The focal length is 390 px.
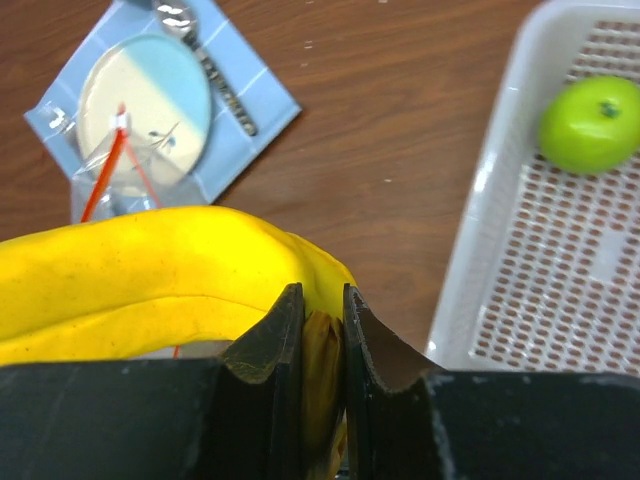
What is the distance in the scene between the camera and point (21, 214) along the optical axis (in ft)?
1.91

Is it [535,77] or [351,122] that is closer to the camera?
[535,77]

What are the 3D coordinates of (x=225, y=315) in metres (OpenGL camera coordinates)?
(-0.046, -0.031, -0.178)

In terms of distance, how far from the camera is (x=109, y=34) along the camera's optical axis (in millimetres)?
519

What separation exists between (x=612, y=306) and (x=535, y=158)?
15.3 cm

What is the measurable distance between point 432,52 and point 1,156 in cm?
63.6

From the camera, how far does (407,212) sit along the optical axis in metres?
0.41

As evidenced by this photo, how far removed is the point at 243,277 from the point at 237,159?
32.9 centimetres

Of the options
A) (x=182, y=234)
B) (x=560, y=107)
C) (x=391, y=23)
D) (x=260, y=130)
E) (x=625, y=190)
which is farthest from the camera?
(x=260, y=130)

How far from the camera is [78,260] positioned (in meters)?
0.15

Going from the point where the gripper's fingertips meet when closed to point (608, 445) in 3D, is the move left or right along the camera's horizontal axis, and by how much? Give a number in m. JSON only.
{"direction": "right", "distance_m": 0.023}

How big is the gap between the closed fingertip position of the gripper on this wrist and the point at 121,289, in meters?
0.09

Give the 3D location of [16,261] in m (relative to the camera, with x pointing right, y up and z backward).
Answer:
(-0.117, -0.006, -0.146)

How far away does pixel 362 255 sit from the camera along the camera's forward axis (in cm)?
43.0

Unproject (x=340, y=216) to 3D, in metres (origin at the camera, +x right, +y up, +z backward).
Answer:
(0.014, 0.033, -0.437)

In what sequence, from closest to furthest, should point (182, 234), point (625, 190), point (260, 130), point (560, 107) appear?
point (182, 234)
point (560, 107)
point (625, 190)
point (260, 130)

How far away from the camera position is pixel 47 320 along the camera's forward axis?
0.15m

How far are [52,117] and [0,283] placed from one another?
521 mm

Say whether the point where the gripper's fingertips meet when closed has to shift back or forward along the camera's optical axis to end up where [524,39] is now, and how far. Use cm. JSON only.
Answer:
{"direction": "forward", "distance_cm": 13.6}

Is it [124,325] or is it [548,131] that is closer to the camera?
[124,325]

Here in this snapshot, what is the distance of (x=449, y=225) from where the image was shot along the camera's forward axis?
1.322ft

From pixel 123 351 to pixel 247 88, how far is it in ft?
1.23

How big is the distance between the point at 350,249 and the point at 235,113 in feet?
0.69

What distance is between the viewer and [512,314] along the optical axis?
0.38 meters

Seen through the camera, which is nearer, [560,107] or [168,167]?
[560,107]

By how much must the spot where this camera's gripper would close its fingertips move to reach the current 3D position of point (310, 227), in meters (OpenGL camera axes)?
(-0.018, 0.039, -0.298)

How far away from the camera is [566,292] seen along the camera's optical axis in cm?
36.7
